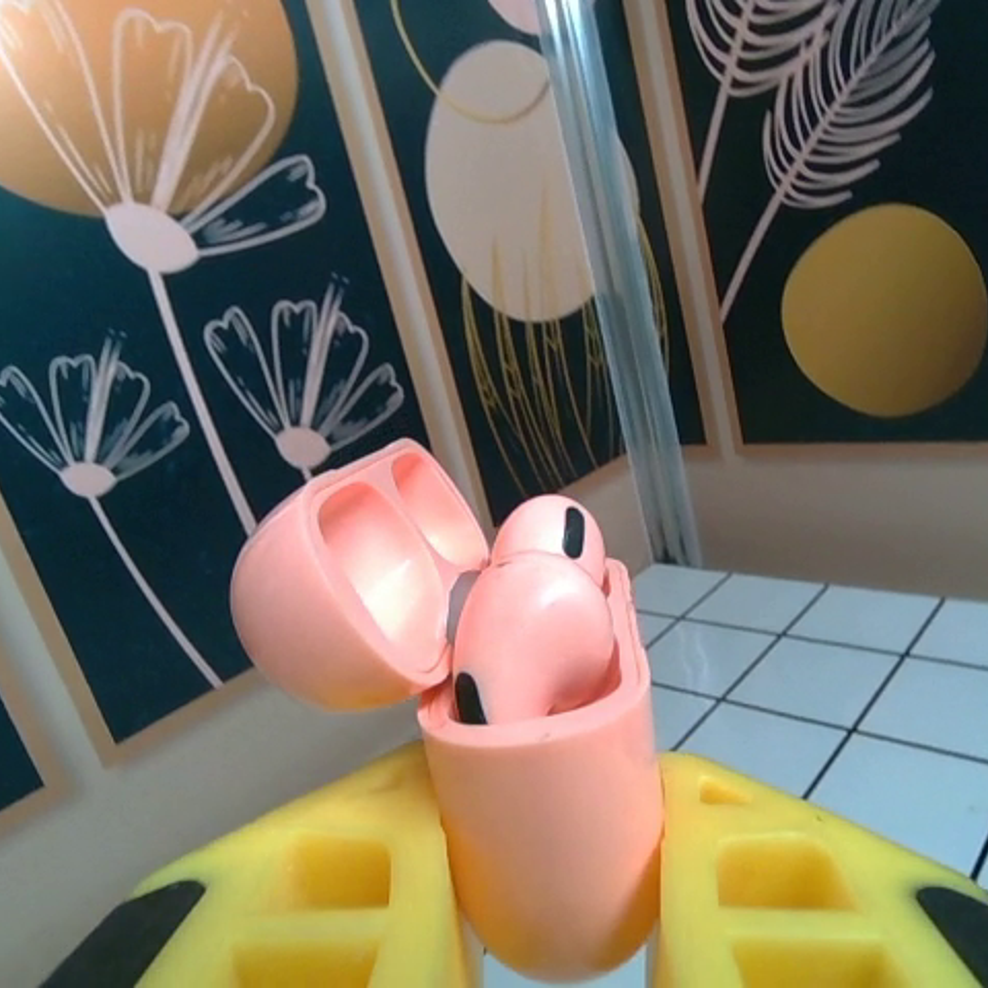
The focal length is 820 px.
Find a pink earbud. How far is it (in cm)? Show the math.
Position in the image: (534, 643)
Edges: (460, 617), (605, 600)
Size in pixels = √((605 − 460)² + (617 − 600)²) = 146 px
Real size ≈ 1.3 cm
Distance from the camera = focal length × real size ÷ size in pixels = 820 × 1.3 ÷ 146 = 7.3 cm
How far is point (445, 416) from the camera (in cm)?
70.5
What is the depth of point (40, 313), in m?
0.48
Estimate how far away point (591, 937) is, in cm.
7.0
